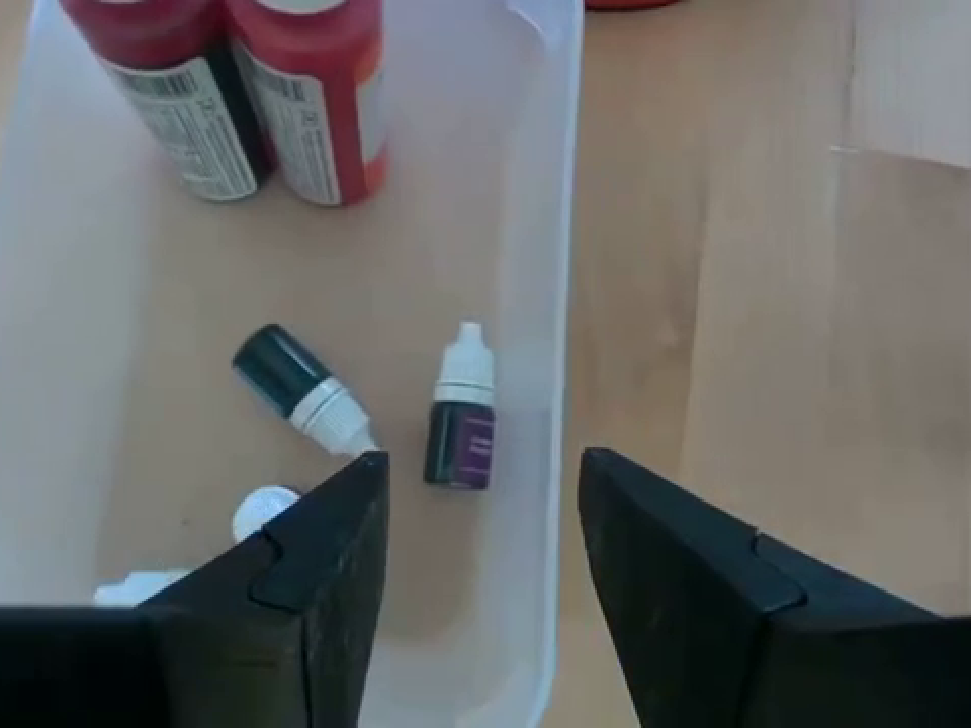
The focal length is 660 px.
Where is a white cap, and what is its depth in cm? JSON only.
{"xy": [466, 383], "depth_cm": 19.0}
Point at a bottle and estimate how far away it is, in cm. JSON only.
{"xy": [160, 39], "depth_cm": 14.7}
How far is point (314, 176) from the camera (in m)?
0.196
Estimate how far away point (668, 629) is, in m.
0.074
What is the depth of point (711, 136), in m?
0.226
